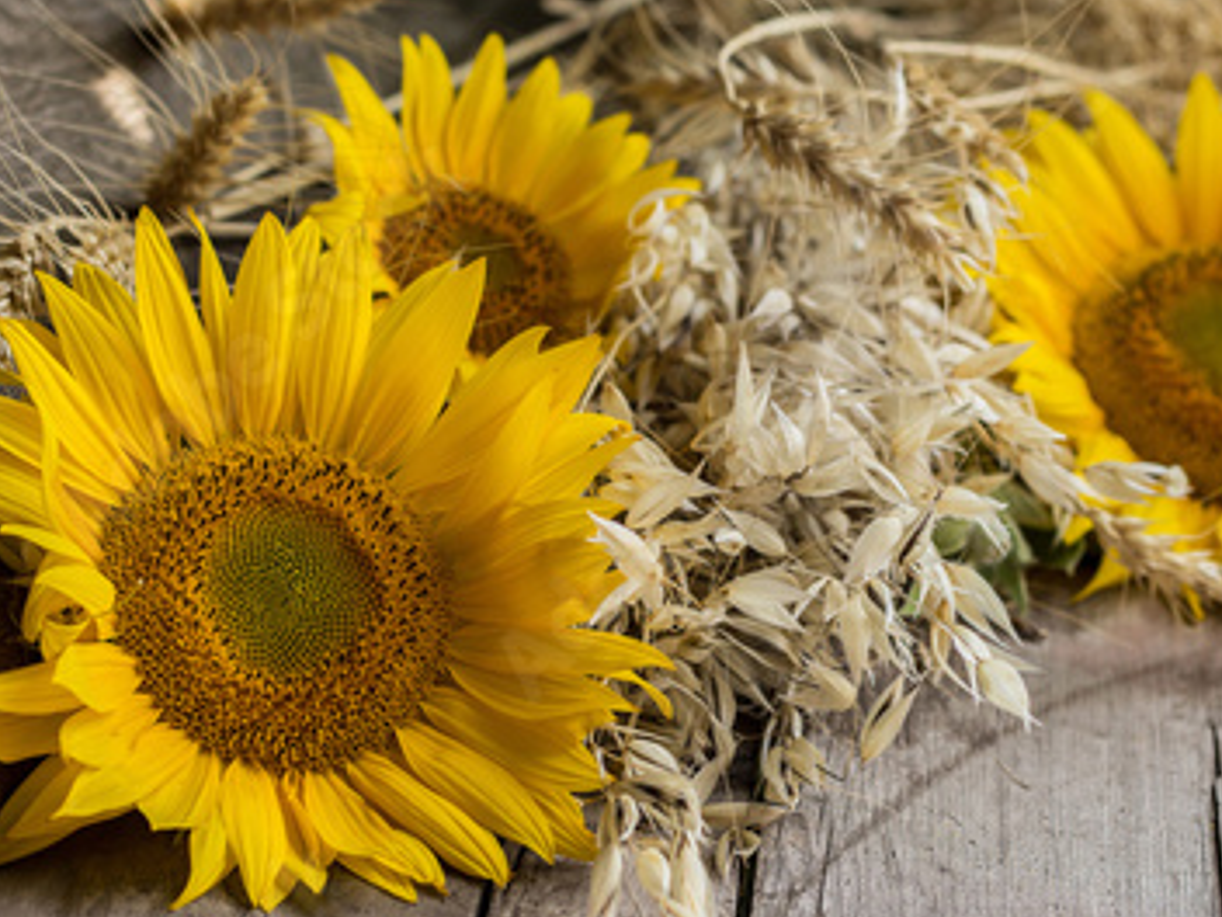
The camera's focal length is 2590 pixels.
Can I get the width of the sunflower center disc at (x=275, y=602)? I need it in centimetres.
6.4
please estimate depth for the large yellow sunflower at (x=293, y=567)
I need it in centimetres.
46.4
